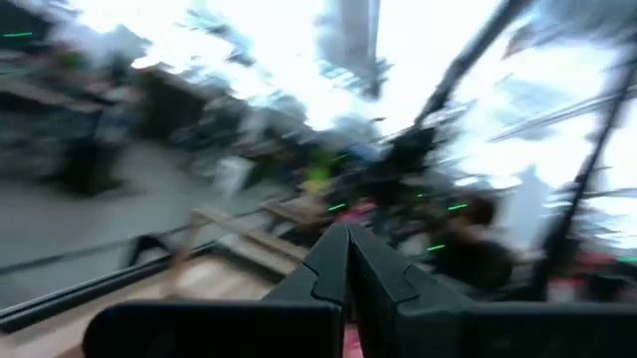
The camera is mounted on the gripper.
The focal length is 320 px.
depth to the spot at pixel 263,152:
494.8 cm
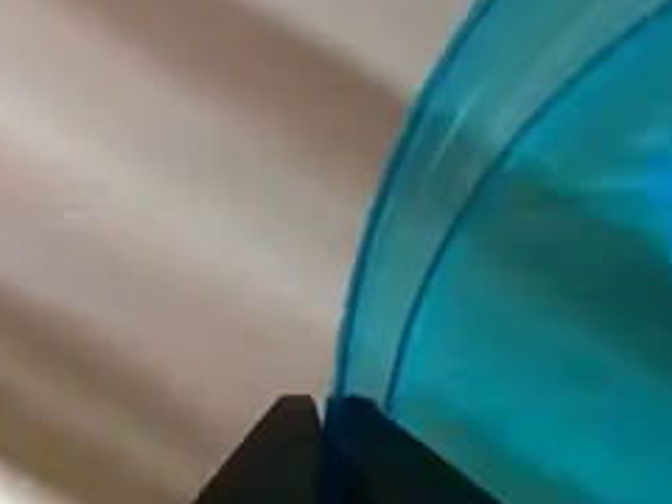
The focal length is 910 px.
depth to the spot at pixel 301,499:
7.6 cm
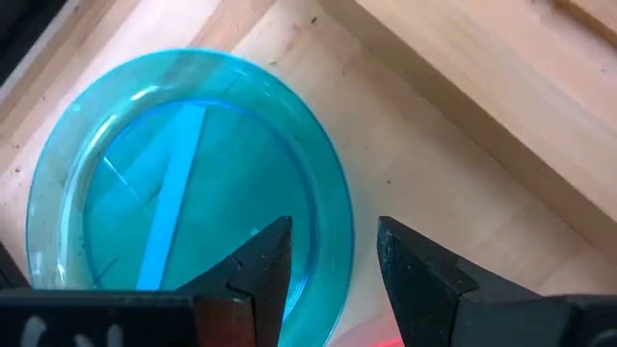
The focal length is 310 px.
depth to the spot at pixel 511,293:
5.7 cm
